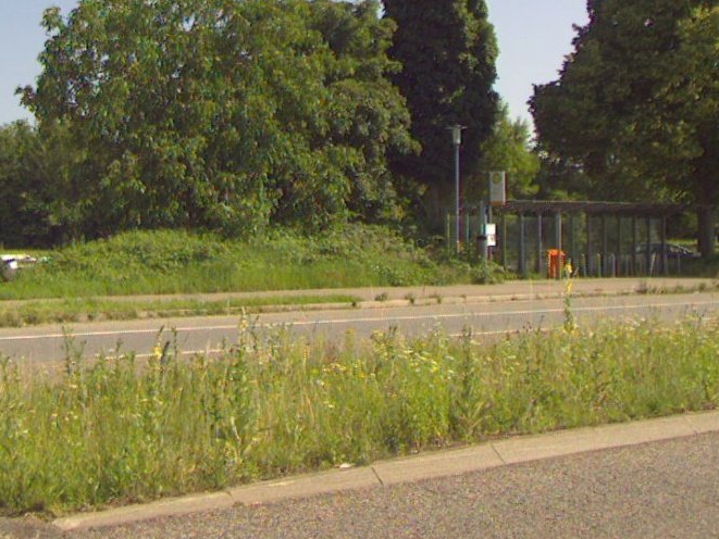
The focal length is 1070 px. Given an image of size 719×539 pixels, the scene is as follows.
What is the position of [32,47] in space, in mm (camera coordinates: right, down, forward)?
(-10365, -6833, 32831)

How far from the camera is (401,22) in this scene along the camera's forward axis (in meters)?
43.6

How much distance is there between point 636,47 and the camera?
43.0 metres

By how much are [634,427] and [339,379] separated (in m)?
2.03

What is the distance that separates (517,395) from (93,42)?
1046 inches

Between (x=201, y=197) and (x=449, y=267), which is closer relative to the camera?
(x=201, y=197)

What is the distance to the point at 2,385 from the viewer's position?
650cm

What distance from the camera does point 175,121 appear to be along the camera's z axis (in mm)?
32070

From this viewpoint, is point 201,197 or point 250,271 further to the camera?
point 201,197

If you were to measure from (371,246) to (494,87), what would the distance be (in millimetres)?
22416

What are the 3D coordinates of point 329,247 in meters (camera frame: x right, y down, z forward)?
(-0.98, -0.63, 32.66)

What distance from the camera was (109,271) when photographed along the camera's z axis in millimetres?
25629

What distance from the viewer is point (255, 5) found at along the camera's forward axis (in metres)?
33.3

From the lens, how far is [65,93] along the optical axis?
3732 cm

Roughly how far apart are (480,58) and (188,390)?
3924 cm

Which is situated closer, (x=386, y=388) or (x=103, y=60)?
(x=386, y=388)

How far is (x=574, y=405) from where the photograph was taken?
8004 millimetres

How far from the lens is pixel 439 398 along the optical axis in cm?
738

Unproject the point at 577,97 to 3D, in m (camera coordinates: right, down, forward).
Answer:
(7.91, -6.28, 42.94)

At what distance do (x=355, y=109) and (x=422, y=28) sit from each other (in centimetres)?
611

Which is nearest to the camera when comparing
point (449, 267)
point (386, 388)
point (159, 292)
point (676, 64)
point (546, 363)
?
point (386, 388)

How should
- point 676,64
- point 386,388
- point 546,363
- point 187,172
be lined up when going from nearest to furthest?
point 386,388 < point 546,363 < point 187,172 < point 676,64

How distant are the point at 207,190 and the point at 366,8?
1070 centimetres
